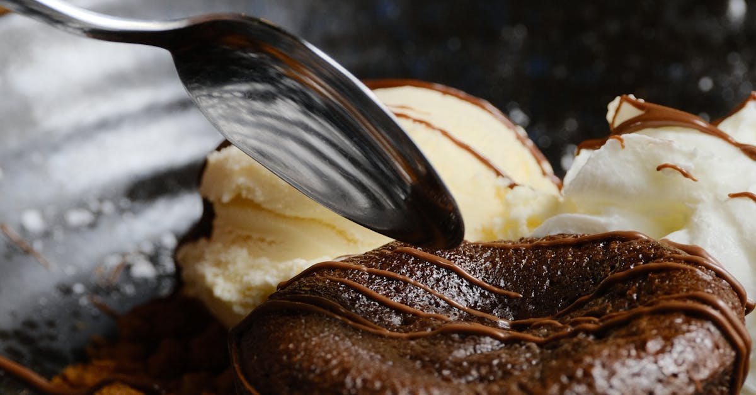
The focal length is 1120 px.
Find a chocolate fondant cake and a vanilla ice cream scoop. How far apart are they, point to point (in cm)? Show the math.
Chocolate fondant cake: at (503, 323), depth ≈ 14.6 cm
Vanilla ice cream scoop: at (318, 234), depth ≈ 18.1 cm
Offset in the image plane ≈ 2.8 cm
Depth offset = 18.1 - 14.6 = 3.5 cm
Straight-line distance = √(offset in the image plane² + depth offset²) = √(2.8² + 3.5²) = 4.5 cm
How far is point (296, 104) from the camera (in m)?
0.149
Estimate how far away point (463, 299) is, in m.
0.151
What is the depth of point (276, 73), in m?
0.146
